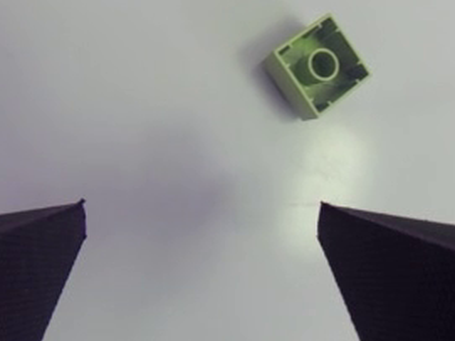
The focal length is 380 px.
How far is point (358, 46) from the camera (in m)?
0.173
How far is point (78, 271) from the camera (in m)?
0.153
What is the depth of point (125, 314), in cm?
15.3
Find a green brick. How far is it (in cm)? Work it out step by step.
Position in the image: (316, 68)
Opposite edges: (295, 37), (338, 99)
Size in the image = sqrt((338 - 295)^2 + (99 - 37)^2) = 75 px
Physical size: about 3.3 cm
Distance from the camera = focal length * physical size / size in the image = 380 * 3.3 / 75 = 16.7 cm
